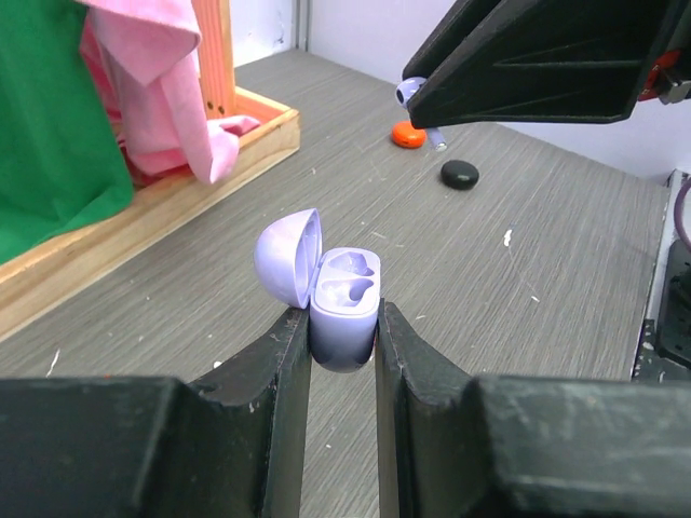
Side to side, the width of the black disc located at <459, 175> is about 46mm.
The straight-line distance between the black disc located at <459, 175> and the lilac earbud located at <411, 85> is 382mm.
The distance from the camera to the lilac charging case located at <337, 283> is 131mm.
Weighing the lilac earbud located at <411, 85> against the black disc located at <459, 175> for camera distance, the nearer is the lilac earbud.
